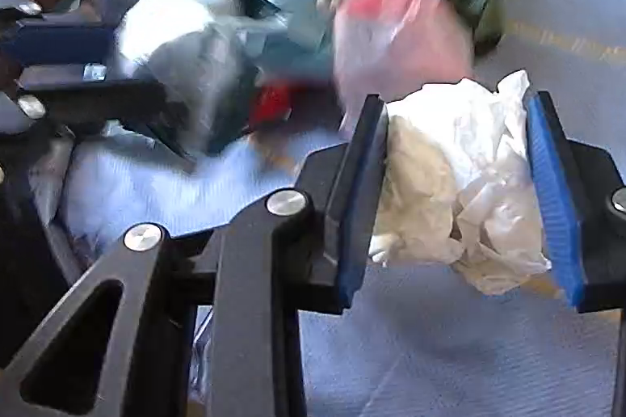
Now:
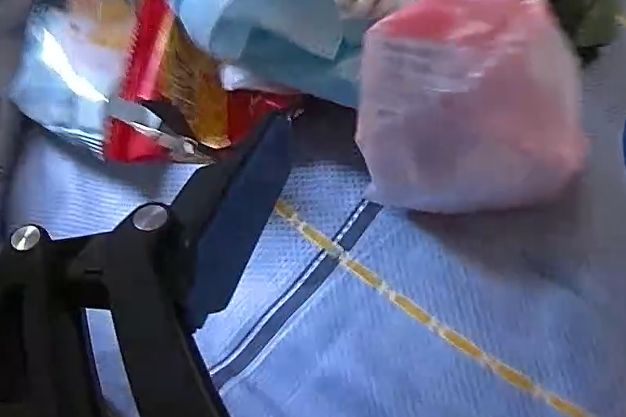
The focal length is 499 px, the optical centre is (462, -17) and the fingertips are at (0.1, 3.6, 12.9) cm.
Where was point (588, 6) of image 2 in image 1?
[482, 10]
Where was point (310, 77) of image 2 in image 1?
[304, 63]
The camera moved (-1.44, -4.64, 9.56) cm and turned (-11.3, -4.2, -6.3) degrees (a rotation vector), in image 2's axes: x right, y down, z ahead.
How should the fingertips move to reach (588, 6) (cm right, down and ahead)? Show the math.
Match in image 1: (482, 10)
Lens distortion: small
Without the rotation = (482, 10) rotated by (11.3, 4.2, 6.3) degrees = (522, -85)
Parallax in y = -85 - 6 = -91 px
Pixels from centre = -85 - (-17) = -68 px
Depth = (focal length · move down - pixels from centre · move ahead) / parallax = (499 · (-4.64) - (-68) · 9.56) / (-91) = (-2315.36 - (-650.08)) / (-91) = -1665.28 / (-91) = 18.3 cm
Right of the camera ≈ 4.8 cm
Down from the camera ≈ 0.9 cm
From the fingertips = (right, down, depth) - fingertips = (4.8, 0.9, 18.3) - (0.1, 3.6, 12.9) = (4.7, -2.7, 5.4) cm
Is that point where the fingertips would close? no
